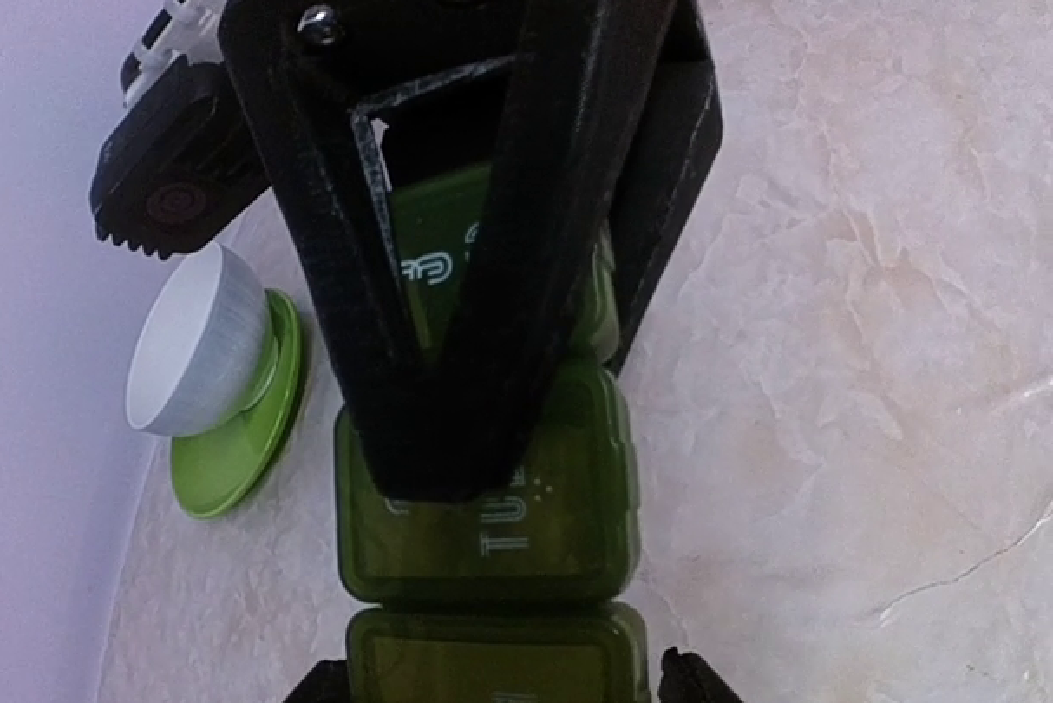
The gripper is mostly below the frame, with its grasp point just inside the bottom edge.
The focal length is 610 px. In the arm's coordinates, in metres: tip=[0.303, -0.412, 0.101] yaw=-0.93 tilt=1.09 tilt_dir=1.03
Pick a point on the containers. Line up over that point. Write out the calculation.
Containers: at (490, 538)
Where the gripper would land: (507, 686)
Error right in the image ~ 0.019 m (measured parallel to the ground, though from here the point appears left of the landing spot)
Error up in the image ~ 0.017 m
Image right, in the arm's axes = (cos(yaw), sin(yaw)) = (cos(-0.93), sin(-0.93)) = (0.598, -0.802)
Image up, in the arm's axes = (-sin(yaw), cos(yaw)) = (0.802, 0.598)
Move = error right * image right + error up * image up = 0.019 * (0.598, -0.802) + 0.017 * (0.802, 0.598) = (0.025, -0.005) m
Goal = tip + move = (0.303, -0.412) + (0.025, -0.005) = (0.328, -0.417) m
Distance to move = sqrt(0.025**2 + (-0.005)**2) = 0.025 m
Lined up to begin with (within 0.02 m)? 0.025 >= 0.02, so no
